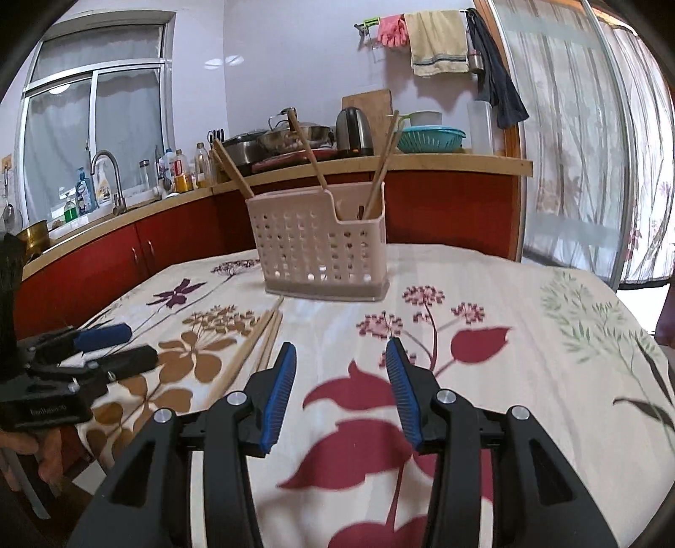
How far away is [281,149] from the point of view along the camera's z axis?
0.930 metres

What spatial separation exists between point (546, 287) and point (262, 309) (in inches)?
16.51

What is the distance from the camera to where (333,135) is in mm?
1049

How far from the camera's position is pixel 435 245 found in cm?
53.6

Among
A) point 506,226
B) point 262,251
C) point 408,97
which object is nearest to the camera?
point 262,251

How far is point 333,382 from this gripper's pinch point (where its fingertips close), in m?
0.096

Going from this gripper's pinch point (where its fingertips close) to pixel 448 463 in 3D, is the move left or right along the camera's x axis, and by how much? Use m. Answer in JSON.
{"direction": "right", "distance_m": 0.025}

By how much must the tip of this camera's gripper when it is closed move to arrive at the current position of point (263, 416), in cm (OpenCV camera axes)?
(-2.5, 0.4, -6.0)

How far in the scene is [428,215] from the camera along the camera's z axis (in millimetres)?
593

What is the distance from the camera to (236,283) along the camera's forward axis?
0.432 m

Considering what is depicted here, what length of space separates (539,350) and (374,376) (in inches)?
6.82

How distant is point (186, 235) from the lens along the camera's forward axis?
2.931ft

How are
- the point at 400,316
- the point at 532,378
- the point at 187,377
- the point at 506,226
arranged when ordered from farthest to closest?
the point at 506,226, the point at 400,316, the point at 187,377, the point at 532,378

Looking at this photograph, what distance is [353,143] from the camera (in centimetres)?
86.9

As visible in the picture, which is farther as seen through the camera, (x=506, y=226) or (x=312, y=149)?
(x=312, y=149)

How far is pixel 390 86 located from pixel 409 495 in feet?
4.331

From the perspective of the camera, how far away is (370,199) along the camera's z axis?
1.030 ft

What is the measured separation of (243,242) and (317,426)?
3.106ft

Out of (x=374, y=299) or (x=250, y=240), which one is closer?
(x=374, y=299)

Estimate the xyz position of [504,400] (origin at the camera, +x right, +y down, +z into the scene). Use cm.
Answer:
(13.2, 9.3, 16.2)

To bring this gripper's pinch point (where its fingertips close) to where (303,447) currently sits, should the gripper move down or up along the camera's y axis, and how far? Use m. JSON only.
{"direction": "down", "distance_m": 0.079}

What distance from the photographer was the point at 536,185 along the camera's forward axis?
3.035 ft

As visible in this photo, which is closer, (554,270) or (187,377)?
(187,377)

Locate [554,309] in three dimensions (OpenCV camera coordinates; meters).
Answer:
(0.277, 0.032, 0.249)

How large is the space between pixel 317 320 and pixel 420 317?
0.398 feet

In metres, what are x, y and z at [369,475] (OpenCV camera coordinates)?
(0.019, 0.122, 0.131)

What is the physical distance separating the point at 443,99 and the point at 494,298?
1006 mm
